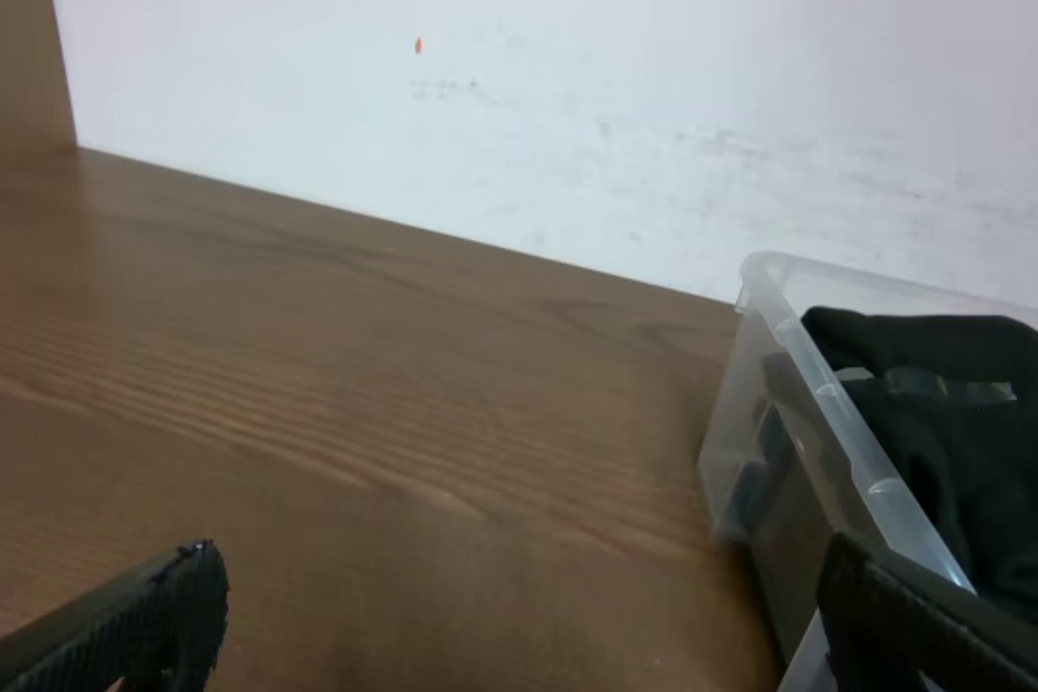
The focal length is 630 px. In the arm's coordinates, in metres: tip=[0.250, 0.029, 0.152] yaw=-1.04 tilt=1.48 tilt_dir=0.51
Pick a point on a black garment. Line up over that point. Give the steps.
Black garment: pixel (987, 443)
Spot straight below the gripper: below the image
Gap right in the image ≈ 0.166 m
Gap up in the image ≈ 0.094 m
Image right, in the arm's axes = (cos(yaw), sin(yaw)) = (cos(-1.04), sin(-1.04)) = (0.506, -0.862)
Image up, in the arm's axes = (-sin(yaw), cos(yaw)) = (0.862, 0.506)
Move = gap right × image right + gap up × image up = 0.166 × (0.506, -0.862) + 0.094 × (0.862, 0.506) = (0.165, -0.096) m
Target = tip + move = (0.250, 0.029) + (0.165, -0.096) = (0.415, -0.067) m
Length of the move = √(0.165² + (-0.096)²) = 0.191 m
Already lined up (within 0.02 m)? 0.191 ≥ 0.02, so no
